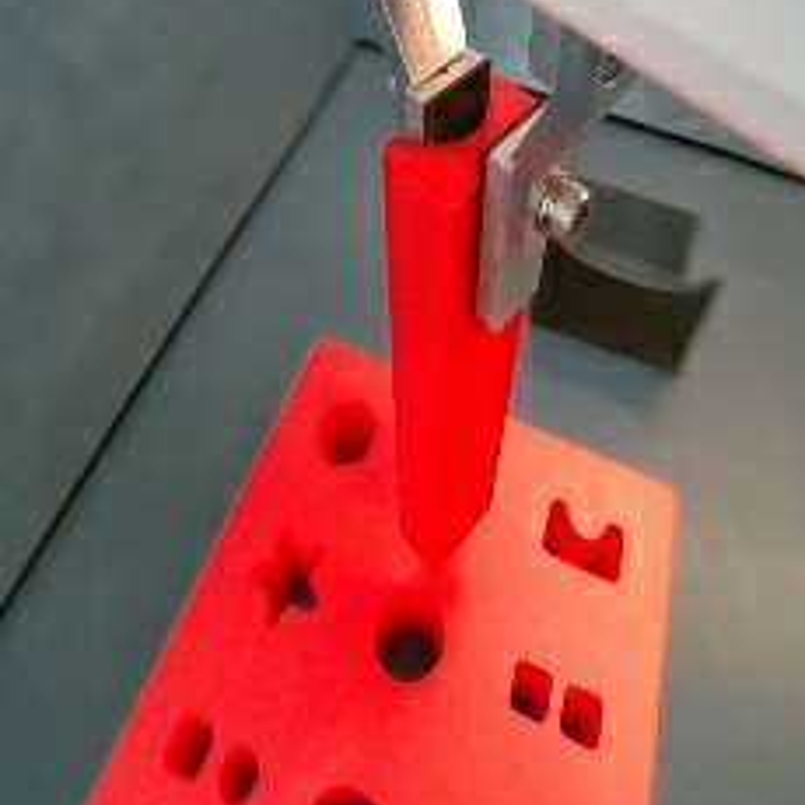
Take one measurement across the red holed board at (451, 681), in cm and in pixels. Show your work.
Actual size: about 22.7 cm
Opposite edges: (205, 576), (652, 768)
Size in the image = sqrt((652 - 205)^2 + (768 - 576)^2) = 486 px
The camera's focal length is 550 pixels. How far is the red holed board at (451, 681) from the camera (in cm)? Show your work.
Distance = focal length * actual size / size in the image = 550 * 22.7 / 486 = 25.7 cm
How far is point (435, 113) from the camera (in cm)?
11.9
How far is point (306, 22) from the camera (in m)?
0.544
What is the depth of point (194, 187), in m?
0.428
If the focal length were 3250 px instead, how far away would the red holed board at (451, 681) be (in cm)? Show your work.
Distance = focal length * actual size / size in the image = 3250 * 22.7 / 486 = 151.8 cm
